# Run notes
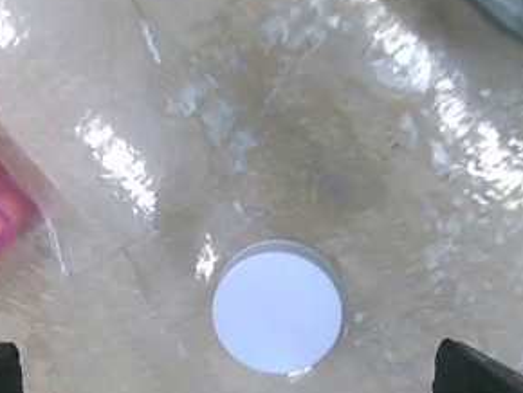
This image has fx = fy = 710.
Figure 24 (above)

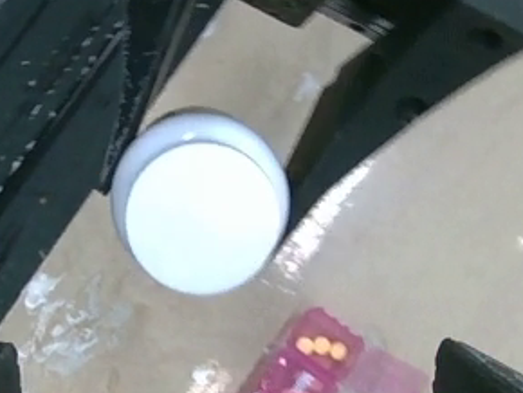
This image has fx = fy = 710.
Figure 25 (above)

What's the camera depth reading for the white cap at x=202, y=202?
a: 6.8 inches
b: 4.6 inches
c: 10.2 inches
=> a
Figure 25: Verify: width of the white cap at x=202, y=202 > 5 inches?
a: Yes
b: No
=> b
